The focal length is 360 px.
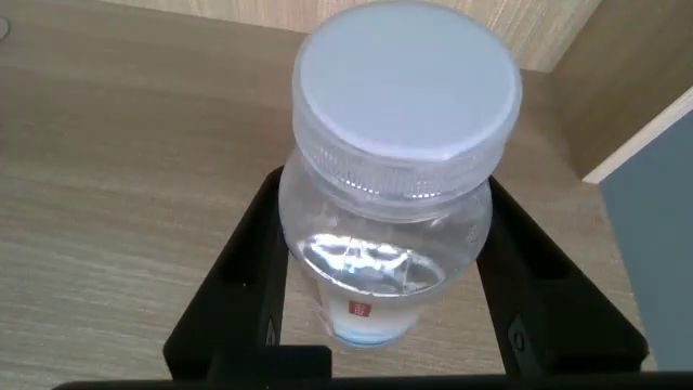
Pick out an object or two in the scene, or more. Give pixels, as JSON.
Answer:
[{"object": "bottle", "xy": [401, 163]}]

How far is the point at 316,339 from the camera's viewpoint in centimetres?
21.9
